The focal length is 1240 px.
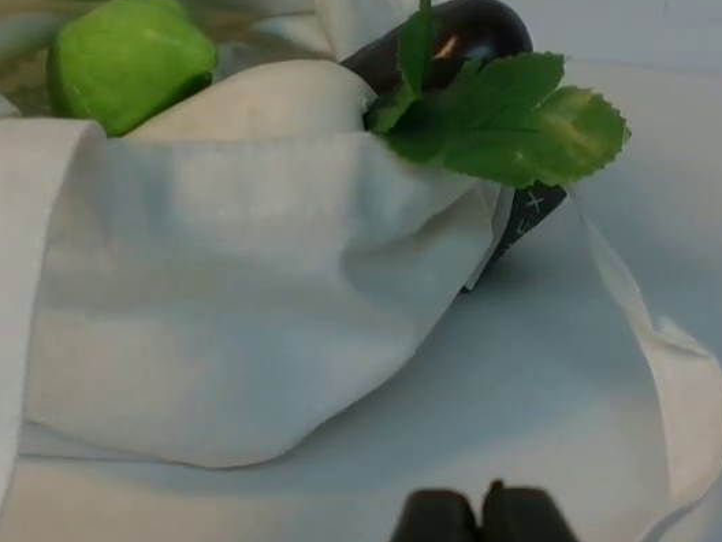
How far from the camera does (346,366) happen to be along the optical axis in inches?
13.06

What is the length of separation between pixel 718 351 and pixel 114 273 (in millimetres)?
200

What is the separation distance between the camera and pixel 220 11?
40.7cm

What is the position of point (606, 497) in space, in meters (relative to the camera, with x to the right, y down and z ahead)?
(0.067, 0.062, 0.339)

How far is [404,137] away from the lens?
319 mm

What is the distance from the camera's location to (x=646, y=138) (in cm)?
51.0

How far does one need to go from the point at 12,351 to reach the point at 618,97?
0.343 meters

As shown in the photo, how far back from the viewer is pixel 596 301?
1.359 ft

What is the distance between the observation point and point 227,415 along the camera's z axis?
32.6 cm

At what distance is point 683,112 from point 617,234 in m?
0.112

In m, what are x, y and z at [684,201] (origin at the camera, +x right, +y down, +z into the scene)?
(0.124, -0.027, 0.471)

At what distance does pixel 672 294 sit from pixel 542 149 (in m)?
0.136

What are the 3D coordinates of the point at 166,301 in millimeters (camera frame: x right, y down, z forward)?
(-48, 8, 309)

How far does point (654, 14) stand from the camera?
1.836 ft

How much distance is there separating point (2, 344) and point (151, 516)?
0.081 m

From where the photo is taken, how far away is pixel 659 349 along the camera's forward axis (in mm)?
376

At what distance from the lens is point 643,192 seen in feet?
1.557

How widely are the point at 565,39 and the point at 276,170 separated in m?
0.310
